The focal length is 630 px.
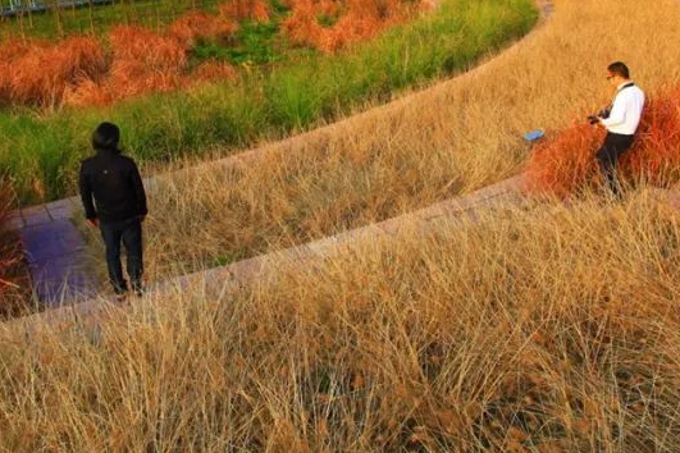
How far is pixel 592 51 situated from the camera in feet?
31.3

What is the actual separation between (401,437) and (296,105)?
6.98 meters

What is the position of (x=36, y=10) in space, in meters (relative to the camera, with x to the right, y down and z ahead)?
(-12.87, -9.13, 25.19)

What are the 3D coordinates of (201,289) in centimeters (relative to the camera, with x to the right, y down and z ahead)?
(-73, 31, 334)

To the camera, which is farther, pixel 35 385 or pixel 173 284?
pixel 173 284

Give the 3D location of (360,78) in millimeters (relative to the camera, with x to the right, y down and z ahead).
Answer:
(334, -2483, 10273)

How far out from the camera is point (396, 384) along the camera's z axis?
8.75 feet

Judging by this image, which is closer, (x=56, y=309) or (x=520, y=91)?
(x=56, y=309)

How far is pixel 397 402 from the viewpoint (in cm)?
260

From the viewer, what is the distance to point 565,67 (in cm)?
895

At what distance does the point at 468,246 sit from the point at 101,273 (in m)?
2.97

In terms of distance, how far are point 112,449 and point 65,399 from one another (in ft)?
0.95

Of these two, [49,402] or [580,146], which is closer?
[49,402]

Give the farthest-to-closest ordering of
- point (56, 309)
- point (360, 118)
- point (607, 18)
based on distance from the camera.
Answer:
point (607, 18), point (360, 118), point (56, 309)

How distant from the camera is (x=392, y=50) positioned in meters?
11.8

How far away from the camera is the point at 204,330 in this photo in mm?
2970

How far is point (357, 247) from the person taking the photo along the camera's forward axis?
389 cm

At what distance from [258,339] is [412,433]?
0.92 metres

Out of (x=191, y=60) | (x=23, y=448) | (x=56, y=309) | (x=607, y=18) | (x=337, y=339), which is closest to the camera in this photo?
(x=23, y=448)

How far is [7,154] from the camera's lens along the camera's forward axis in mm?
6881

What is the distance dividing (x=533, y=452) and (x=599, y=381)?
1.53ft

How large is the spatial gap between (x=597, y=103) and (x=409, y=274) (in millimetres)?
5082

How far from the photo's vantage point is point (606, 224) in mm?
3786
